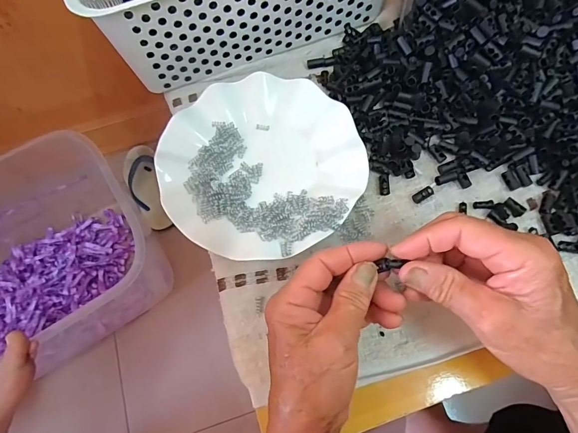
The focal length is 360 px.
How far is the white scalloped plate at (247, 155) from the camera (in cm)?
33.6
